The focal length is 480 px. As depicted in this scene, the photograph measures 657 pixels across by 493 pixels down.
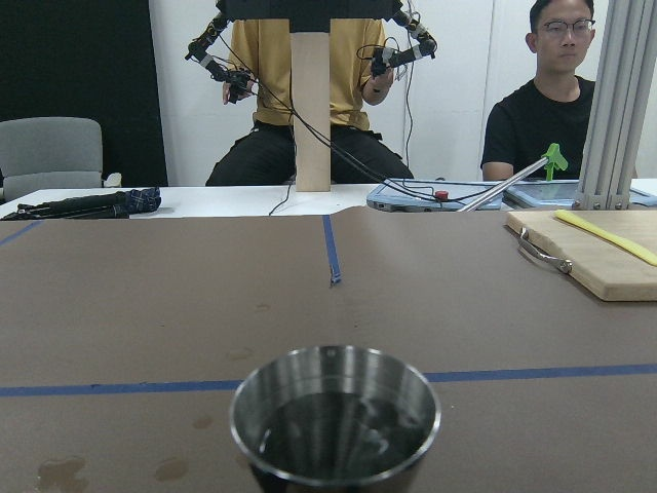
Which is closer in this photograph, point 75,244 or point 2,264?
point 2,264

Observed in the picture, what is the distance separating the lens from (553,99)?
1541mm

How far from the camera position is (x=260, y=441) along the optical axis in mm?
123

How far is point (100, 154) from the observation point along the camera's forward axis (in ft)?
7.333

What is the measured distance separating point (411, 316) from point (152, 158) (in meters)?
2.203

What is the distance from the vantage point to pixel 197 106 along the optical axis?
2406 mm

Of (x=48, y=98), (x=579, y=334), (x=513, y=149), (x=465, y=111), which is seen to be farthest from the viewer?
(x=465, y=111)

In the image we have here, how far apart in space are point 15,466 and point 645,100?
2.496ft

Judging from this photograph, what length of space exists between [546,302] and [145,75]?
7.352 feet

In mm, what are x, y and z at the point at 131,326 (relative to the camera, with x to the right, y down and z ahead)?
(-159, 62, 386)

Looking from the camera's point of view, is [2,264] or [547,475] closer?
[547,475]

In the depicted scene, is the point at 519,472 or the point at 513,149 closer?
the point at 519,472

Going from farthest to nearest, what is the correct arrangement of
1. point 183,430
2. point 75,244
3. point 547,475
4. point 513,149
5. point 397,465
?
point 513,149 > point 75,244 > point 183,430 > point 547,475 > point 397,465

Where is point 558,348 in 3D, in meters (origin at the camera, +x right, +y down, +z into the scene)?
(0.167, 0.072, 0.347)

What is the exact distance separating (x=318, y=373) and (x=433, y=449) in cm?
15.2

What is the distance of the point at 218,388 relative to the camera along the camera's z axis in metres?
0.306

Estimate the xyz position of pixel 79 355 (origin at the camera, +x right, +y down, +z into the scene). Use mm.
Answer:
(-181, 77, 345)

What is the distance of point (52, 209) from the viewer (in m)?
0.930

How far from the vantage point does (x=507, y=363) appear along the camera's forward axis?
1.086 feet

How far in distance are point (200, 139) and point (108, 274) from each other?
2106 mm

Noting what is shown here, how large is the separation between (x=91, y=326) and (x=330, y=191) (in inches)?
37.16

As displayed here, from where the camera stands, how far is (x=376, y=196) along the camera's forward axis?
1109mm

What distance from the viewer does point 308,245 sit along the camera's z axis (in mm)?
564
